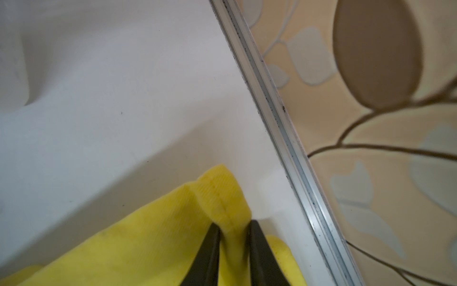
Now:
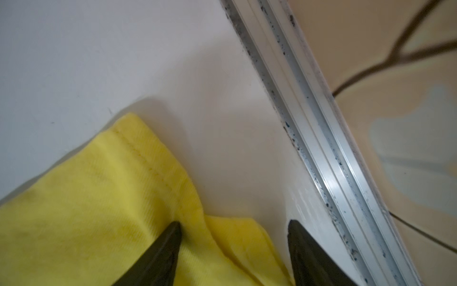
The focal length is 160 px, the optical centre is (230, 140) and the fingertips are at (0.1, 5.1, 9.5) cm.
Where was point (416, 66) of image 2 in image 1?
[349, 150]
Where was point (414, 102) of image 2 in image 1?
[350, 169]
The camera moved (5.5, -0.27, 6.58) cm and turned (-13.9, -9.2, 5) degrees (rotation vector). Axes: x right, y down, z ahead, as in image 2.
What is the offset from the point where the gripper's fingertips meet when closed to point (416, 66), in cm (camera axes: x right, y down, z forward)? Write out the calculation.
Match in image 1: (349, 150)
Lens distortion: small, but non-square pixels can throw off triangulation
Depth ≈ 9.1 cm
Right of the camera ≈ 10.6 cm
Down from the camera ≈ -4.0 cm
From the fingertips = (right, down, depth) - fingertips = (10.6, -4.0, 9.1) - (0.1, 5.1, 9.5) = (10.5, -9.1, -0.4) cm
If I closed now, would that point be between the fingertips? no
